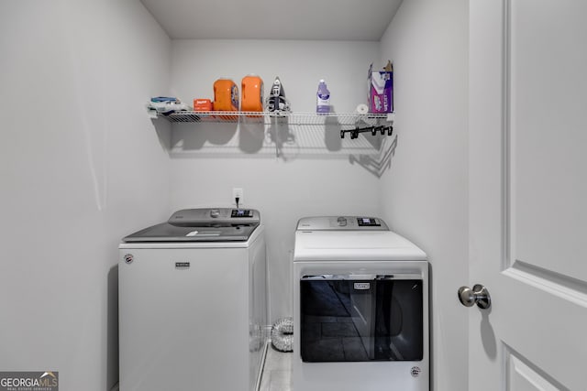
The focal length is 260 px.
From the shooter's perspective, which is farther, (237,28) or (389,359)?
(237,28)

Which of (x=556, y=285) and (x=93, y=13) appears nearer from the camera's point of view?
(x=556, y=285)

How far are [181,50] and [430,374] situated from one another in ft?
9.41

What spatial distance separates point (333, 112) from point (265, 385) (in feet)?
6.86

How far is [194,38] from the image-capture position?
2.20 m

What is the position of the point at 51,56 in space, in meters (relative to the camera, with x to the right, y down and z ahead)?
(-1.07, -0.61, 1.14)

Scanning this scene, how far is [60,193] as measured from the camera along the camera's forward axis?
3.91ft

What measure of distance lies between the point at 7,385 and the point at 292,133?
6.88 feet

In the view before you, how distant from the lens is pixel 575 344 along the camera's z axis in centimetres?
50

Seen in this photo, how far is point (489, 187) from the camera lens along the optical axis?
73cm

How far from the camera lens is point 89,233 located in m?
1.34

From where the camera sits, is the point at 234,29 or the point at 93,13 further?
the point at 234,29

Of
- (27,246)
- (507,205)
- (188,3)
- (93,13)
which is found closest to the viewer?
(507,205)

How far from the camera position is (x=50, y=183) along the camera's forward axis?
45.4 inches

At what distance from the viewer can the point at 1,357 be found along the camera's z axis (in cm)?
102

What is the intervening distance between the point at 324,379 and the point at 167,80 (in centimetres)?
241

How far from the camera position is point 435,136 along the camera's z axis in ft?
4.25

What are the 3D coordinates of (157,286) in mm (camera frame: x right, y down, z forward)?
(-740, 493, 1406)

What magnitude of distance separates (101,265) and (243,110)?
4.48 ft

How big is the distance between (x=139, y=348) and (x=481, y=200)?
173cm

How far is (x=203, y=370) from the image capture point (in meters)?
1.40

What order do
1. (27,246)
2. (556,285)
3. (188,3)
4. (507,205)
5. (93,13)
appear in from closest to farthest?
(556,285), (507,205), (27,246), (93,13), (188,3)

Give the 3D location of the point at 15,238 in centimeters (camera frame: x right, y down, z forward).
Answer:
(-111, 17, 104)
